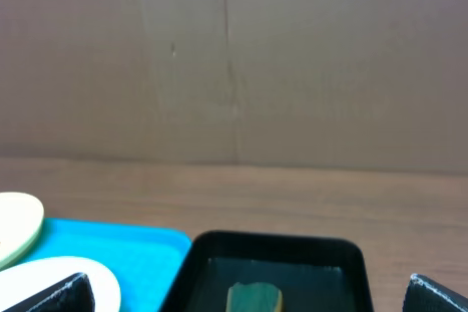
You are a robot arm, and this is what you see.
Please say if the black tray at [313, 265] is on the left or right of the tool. Right
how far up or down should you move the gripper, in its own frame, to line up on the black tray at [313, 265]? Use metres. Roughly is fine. Down: 0.18 m
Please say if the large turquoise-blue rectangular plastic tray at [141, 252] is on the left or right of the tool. Left
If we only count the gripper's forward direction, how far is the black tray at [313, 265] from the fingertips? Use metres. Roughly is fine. 0.23 m
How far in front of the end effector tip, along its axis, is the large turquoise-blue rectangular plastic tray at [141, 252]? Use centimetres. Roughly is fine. 27 cm
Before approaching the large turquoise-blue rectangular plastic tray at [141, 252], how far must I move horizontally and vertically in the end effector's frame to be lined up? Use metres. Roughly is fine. Left: 0.14 m; down: 0.20 m
